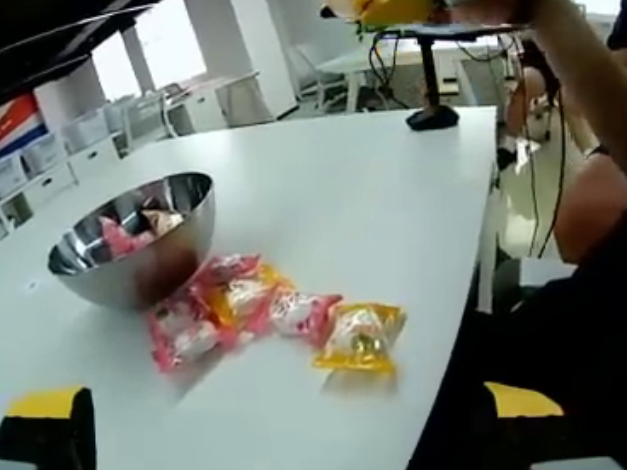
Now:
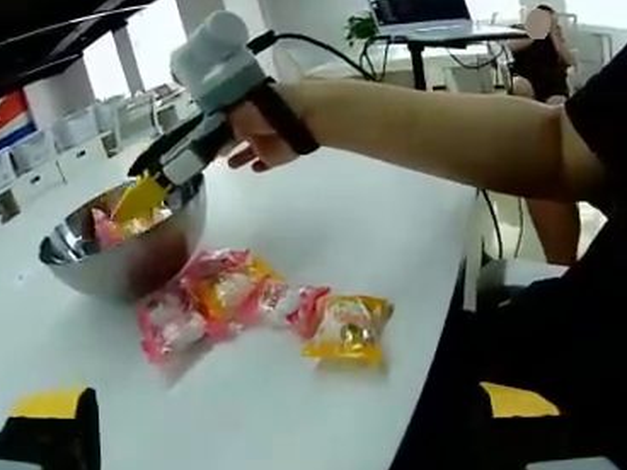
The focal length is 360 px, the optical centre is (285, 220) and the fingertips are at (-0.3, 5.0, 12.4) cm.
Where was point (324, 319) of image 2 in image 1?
[336, 328]
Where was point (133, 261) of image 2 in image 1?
[143, 269]
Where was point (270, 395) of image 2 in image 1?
[280, 408]
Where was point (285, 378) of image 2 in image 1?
[296, 390]
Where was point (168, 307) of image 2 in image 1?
[179, 316]
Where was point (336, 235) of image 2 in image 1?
[349, 240]
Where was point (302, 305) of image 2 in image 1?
[313, 314]
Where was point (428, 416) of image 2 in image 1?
[439, 426]
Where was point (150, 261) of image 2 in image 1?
[160, 268]
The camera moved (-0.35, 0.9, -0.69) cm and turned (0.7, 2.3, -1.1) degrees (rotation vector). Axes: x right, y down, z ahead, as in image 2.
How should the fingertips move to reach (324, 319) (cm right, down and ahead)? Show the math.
Match in image 1: (336, 328)
Lens distortion: too large to triangulate
Estimated depth ≈ 24.6 cm
Right of the camera ≈ 2.7 cm
Down from the camera ≈ 7.0 cm
From the fingertips = (right, down, depth) − fingertips = (2.7, 7.0, 24.6) − (-0.3, 5.0, 12.4) = (3.0, 2.0, 12.2) cm
Is that point where the fingertips would close? no
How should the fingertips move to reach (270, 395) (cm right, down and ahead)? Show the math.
Match in image 1: (280, 408)
Lens distortion: too large to triangulate
Estimated depth ≈ 21.7 cm
Right of the camera ≈ -1.0 cm
Down from the camera ≈ 11.6 cm
From the fingertips = (right, down, depth) − fingertips = (-1.0, 11.6, 21.7) − (-0.3, 5.0, 12.4) = (-0.7, 6.6, 9.3) cm
Is that point where the fingertips would close? no
